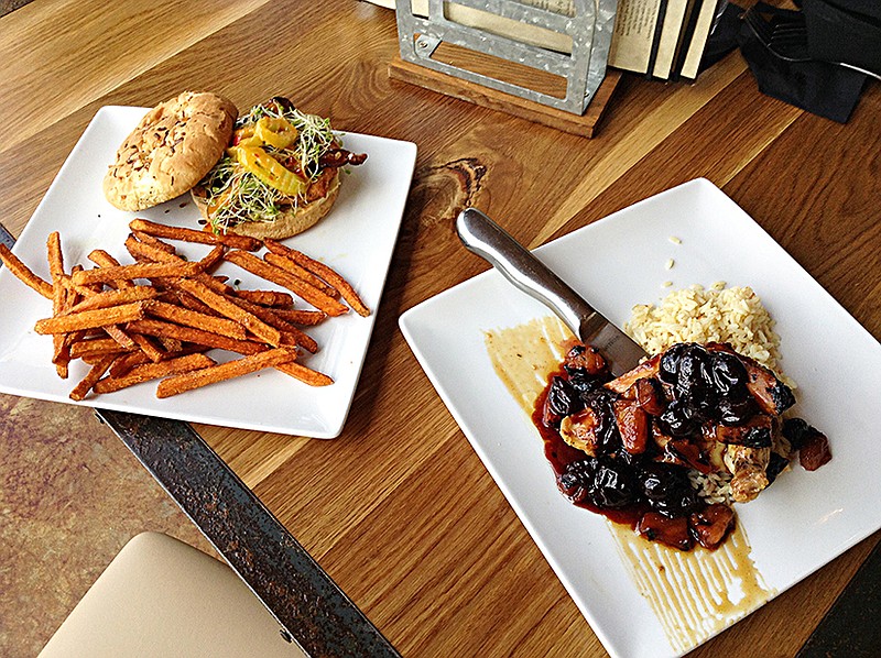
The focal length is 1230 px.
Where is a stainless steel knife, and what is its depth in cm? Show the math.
Pixel: (546, 287)
Opposite edges: (460, 215), (637, 362)
Span in pixels = √((637 - 460)² + (362 - 215)²) = 230 px
Actual span ≈ 17.2 cm
Distance from the camera = focal length · actual span / span in pixels = 1230 · 17.2 / 230 = 92.0 cm
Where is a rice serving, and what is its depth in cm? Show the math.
Pixel: (708, 327)
Opposite edges: (699, 285), (730, 501)
Span in pixels = √((730 - 699)² + (501 - 285)²) = 218 px
Actual span ≈ 16.0 cm
Distance from the camera = focal length · actual span / span in pixels = 1230 · 16.0 / 218 = 90.3 cm
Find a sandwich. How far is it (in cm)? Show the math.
Pixel: (274, 174)
Opposite edges: (208, 222), (332, 130)
Span in pixels = √((332 - 208)² + (222 - 130)²) = 154 px
Actual span ≈ 12.5 cm
Distance from the camera = focal length · actual span / span in pixels = 1230 · 12.5 / 154 = 99.8 cm
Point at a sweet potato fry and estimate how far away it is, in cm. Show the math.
Pixel: (224, 372)
Opposite edges: (156, 391), (295, 352)
Span in pixels = √((295 - 156)² + (391 - 352)²) = 144 px
Actual span ≈ 10.6 cm
Distance from the camera = focal length · actual span / span in pixels = 1230 · 10.6 / 144 = 90.5 cm
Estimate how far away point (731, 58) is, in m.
1.14
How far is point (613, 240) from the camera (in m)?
0.97
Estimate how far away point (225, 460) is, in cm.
89.3
